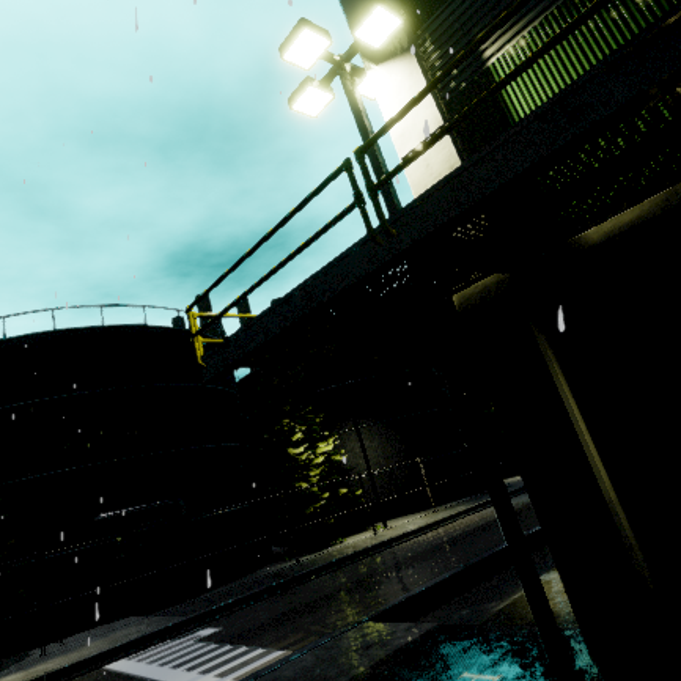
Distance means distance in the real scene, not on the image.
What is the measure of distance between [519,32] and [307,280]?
4.91m

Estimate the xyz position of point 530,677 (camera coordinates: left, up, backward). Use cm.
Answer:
(-224, -406, -660)

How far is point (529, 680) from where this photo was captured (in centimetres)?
653

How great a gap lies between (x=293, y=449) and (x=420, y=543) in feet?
32.0

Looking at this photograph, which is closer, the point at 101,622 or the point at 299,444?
the point at 101,622

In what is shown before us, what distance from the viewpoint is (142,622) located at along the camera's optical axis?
16944 millimetres

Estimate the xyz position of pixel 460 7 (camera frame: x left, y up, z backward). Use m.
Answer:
(-1.83, 5.29, -7.99)

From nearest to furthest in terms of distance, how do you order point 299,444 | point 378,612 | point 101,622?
point 378,612 → point 101,622 → point 299,444

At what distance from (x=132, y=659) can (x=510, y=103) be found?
15.5 m

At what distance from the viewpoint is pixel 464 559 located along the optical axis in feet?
52.4

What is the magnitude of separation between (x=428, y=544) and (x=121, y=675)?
11.9 metres

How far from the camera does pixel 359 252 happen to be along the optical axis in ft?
18.0

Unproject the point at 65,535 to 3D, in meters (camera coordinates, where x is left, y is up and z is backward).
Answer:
(10.90, -7.62, -19.01)

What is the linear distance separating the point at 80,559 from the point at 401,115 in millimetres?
20645

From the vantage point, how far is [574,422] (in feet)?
22.2

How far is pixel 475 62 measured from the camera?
25.6 feet

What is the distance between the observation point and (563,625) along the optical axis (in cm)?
850

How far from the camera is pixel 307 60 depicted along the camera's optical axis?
28.3 feet

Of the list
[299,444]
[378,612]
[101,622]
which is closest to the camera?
[378,612]

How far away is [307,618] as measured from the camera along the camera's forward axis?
13215 mm

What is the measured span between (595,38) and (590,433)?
5035 mm

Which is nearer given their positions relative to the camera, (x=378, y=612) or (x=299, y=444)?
(x=378, y=612)
